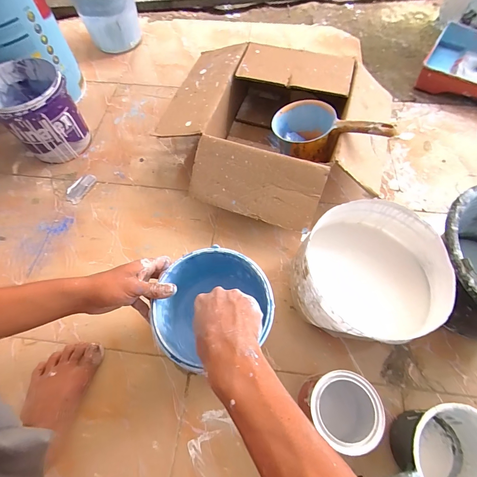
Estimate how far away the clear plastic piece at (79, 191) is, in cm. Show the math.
Edges: (68, 201), (93, 175)
Real size ≈ 9.6 cm
Size in the image = sqrt((93 - 68)^2 + (201 - 175)^2) = 36 px
Focal length ≈ 280 px
Distance from the camera = focal length * real size / size in the image = 280 * 9.6 / 36 = 74.7 cm
